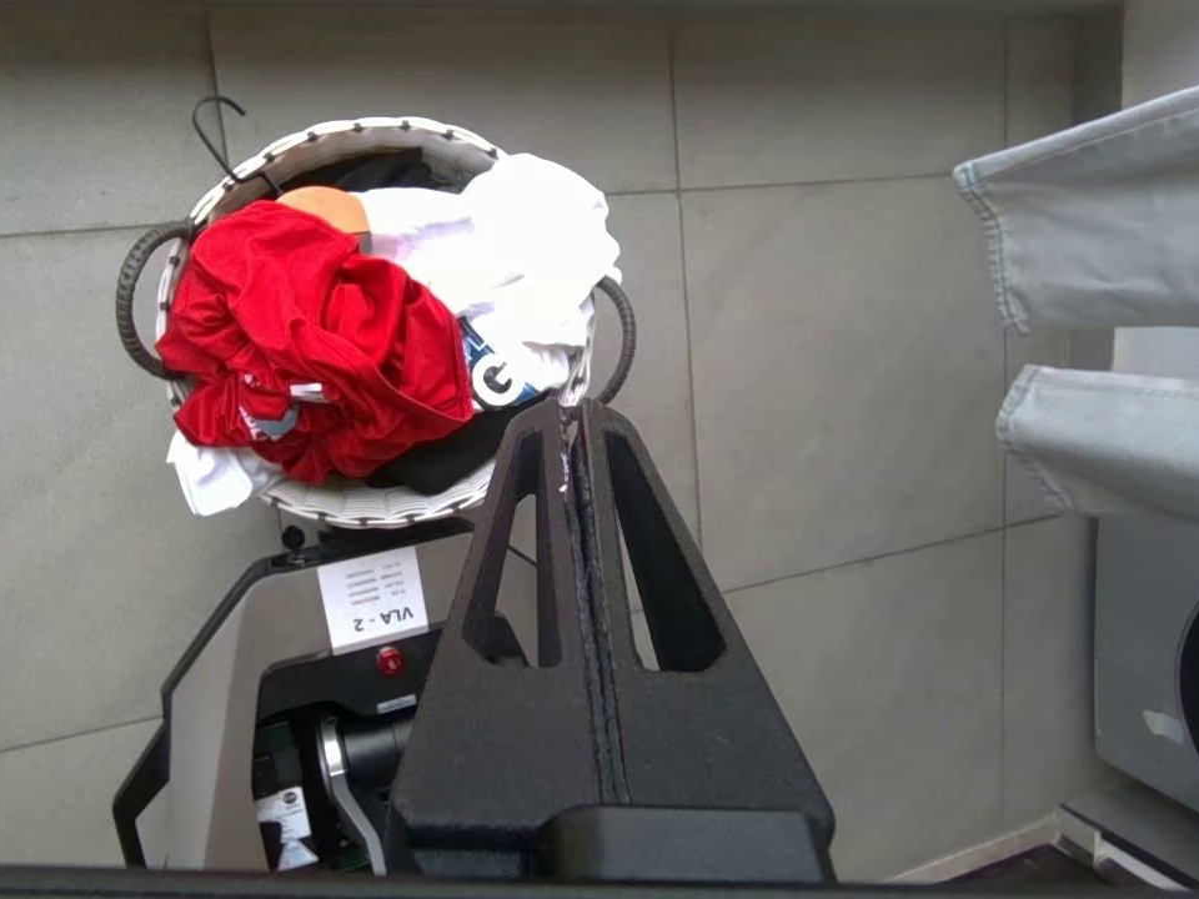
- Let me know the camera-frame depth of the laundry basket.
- 78.1 centimeters.
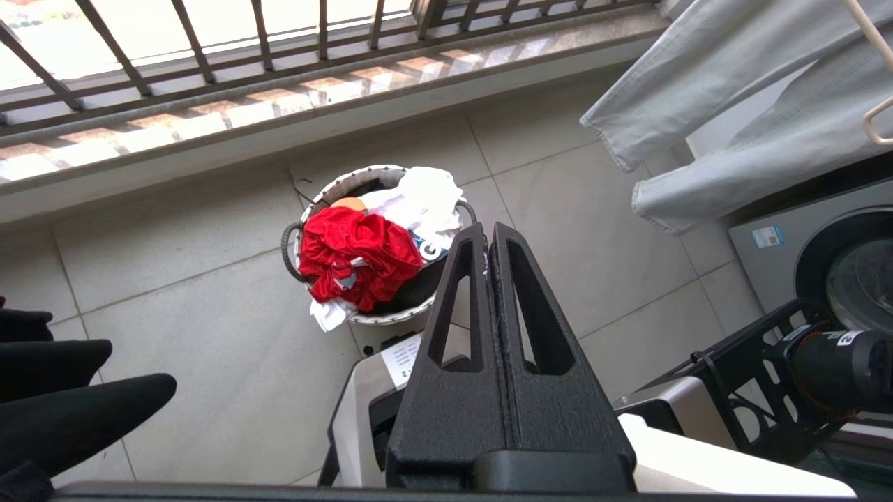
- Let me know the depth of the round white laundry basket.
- 108.6 centimeters.
